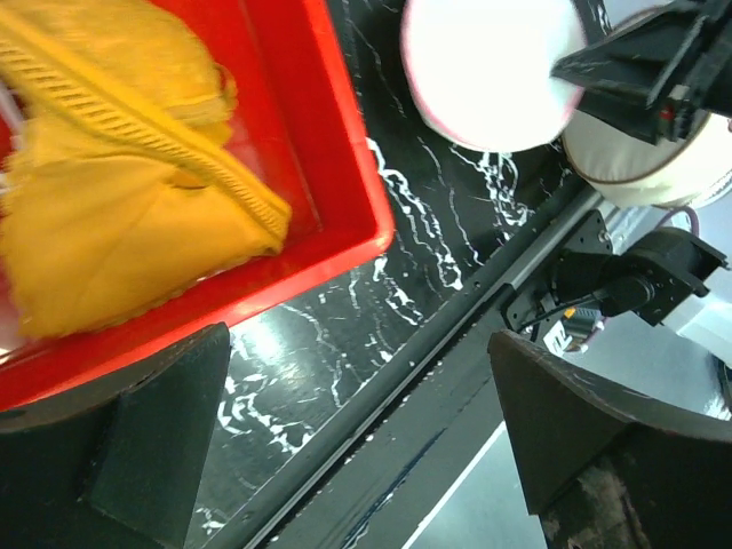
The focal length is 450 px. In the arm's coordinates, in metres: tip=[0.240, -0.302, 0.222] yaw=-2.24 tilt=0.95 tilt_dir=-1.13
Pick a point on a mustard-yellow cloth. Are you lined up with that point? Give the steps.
Mustard-yellow cloth: pixel (128, 205)
Spot straight below the gripper: (245, 300)
Error right in the picture ≈ -0.059 m
Error up in the picture ≈ 0.054 m
Picture right, in the arm's axes = (cos(yaw), sin(yaw)) = (cos(-2.24), sin(-2.24)) = (-0.620, -0.784)
Picture up, in the arm's axes = (-sin(yaw), cos(yaw)) = (0.784, -0.620)
Move = error right · picture right + error up · picture up = -0.059 · (-0.620, -0.784) + 0.054 · (0.784, -0.620) = (0.079, 0.013) m
Target = tip + move = (0.240, -0.302) + (0.079, 0.013) = (0.319, -0.289) m
Distance to move = √(0.079² + 0.013²) = 0.080 m
Lined up (within 0.02 m)? 0.080 ≥ 0.02, so no
